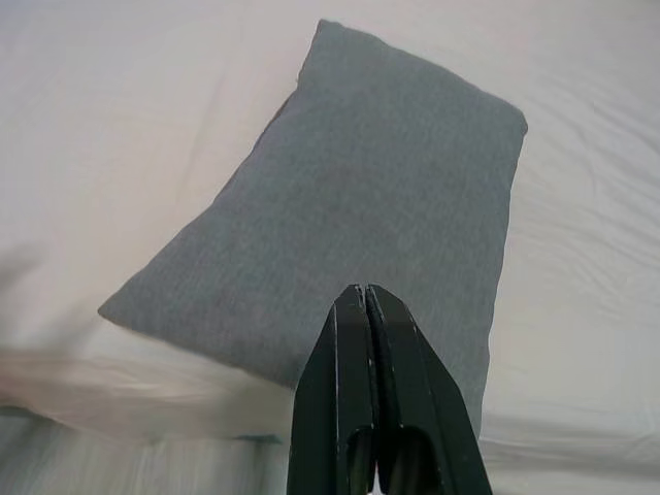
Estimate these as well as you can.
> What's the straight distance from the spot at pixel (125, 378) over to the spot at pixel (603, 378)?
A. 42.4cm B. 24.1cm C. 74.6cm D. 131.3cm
A
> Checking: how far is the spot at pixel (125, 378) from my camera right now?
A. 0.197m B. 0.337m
B
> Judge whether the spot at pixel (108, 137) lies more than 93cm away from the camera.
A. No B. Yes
A
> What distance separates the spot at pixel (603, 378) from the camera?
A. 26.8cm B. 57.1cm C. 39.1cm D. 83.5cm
C
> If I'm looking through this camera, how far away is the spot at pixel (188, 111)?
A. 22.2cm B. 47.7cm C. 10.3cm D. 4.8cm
B
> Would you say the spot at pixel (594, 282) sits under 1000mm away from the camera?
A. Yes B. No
A
